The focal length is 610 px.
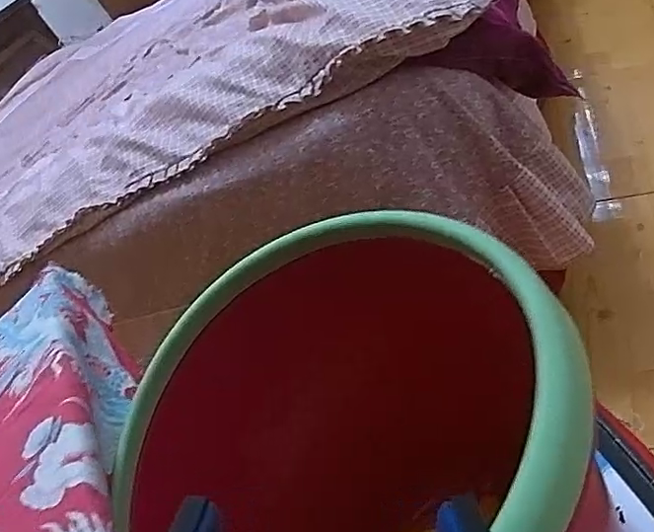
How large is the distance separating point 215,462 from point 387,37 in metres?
0.45

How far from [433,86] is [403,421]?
0.38m

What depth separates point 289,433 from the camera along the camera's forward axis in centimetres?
37.5

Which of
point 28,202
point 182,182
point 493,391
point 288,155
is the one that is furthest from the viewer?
point 28,202

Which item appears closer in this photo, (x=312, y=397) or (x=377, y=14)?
(x=312, y=397)

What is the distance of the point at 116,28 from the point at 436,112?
7.084 ft

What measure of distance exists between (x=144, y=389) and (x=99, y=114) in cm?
106.6

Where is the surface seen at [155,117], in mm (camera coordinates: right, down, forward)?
(-242, -216, 827)

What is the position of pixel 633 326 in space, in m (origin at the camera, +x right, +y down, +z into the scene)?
(0.439, 0.074, 0.787)

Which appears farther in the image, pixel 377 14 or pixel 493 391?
pixel 377 14

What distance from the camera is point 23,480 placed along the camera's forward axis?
270 millimetres

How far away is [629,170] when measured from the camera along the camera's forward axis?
1021 mm

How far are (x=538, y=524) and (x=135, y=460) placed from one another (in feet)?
0.73

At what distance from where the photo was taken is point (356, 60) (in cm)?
61.8

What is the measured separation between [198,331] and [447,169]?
0.39 meters

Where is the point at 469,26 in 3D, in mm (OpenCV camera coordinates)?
(148, -257, 596)

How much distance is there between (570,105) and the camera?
4.117 ft

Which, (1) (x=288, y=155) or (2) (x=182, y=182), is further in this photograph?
(2) (x=182, y=182)

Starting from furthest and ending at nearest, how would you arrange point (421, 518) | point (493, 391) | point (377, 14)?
1. point (377, 14)
2. point (421, 518)
3. point (493, 391)

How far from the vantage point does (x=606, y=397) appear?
0.73m

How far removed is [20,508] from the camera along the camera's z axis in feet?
0.83

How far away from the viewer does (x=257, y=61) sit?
71.0 centimetres

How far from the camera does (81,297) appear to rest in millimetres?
454
